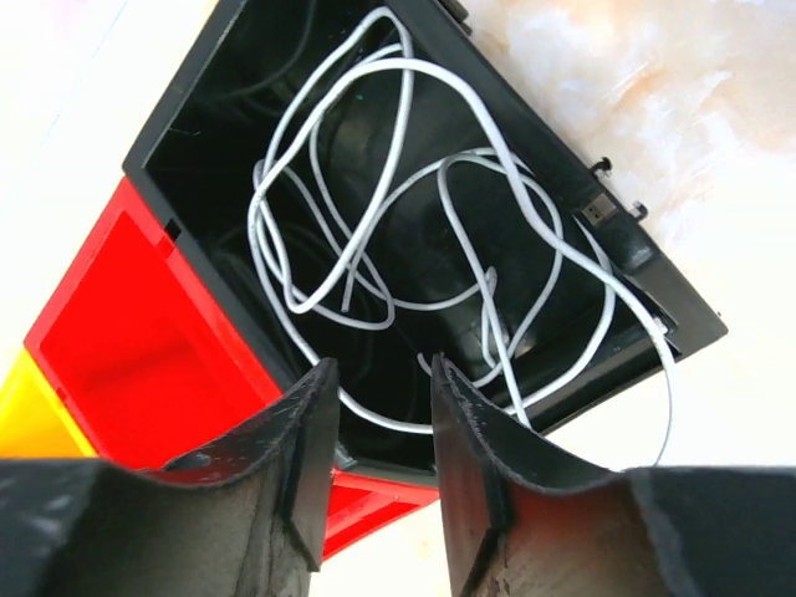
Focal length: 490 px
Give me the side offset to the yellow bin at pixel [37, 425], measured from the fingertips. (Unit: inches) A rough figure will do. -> left 9 in
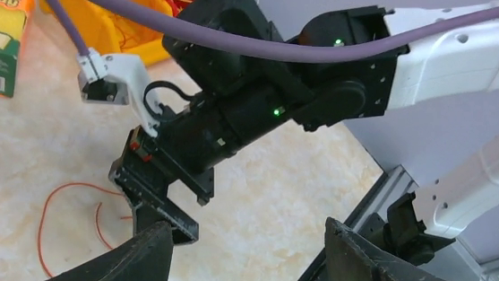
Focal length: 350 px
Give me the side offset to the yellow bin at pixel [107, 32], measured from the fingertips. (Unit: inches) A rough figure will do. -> left 7 in
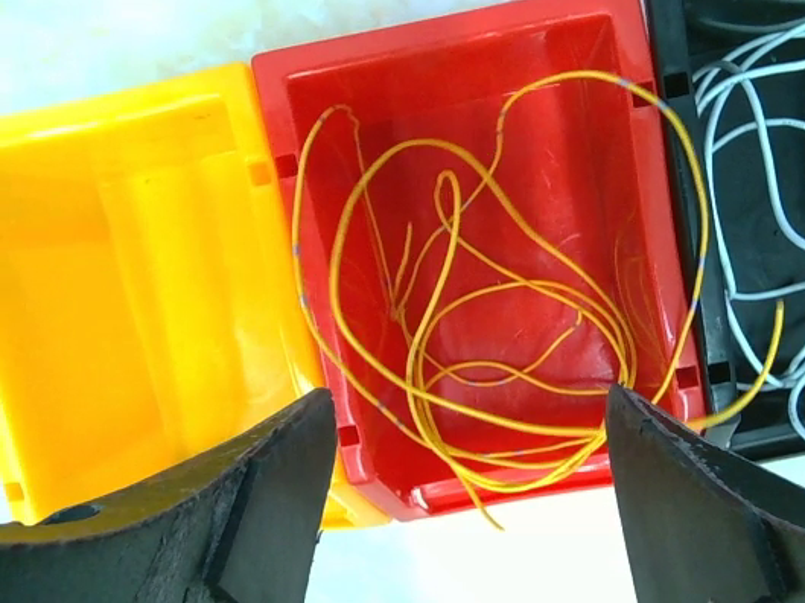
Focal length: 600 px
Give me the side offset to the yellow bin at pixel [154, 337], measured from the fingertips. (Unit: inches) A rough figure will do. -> left 6 in
